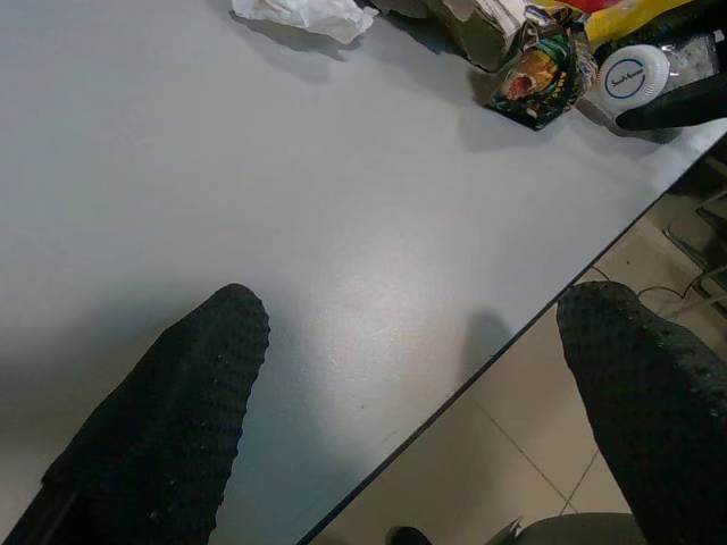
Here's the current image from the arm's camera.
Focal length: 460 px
Question: please estimate depth for the spot at pixel (701, 376)
Report lengths in millimeters. No need to be exact. Leave out the unit.
Answer: 63

Question: is the spot at pixel (375, 166) closer than 200 mm to the camera
(yes/no)
Answer: Yes.

Question: In three-dimensional space, how far apart are the spot at pixel (356, 332) and the spot at pixel (675, 83), in millimeters? No need to be exact. Leave out the unit.
Answer: 219

Question: Tell me whether the spot at pixel (561, 68) is closer to the camera than the spot at pixel (299, 337). (yes/no)
Answer: No.

Question: What's the distance to the spot at pixel (542, 112) from the camera position, in millimeters? No need to be exact. Leave out the unit.
Answer: 196

Question: Depth estimate for the spot at pixel (356, 332), please. Report lengths in millimeters. No need to be exact. Leave out the unit.
Answer: 117

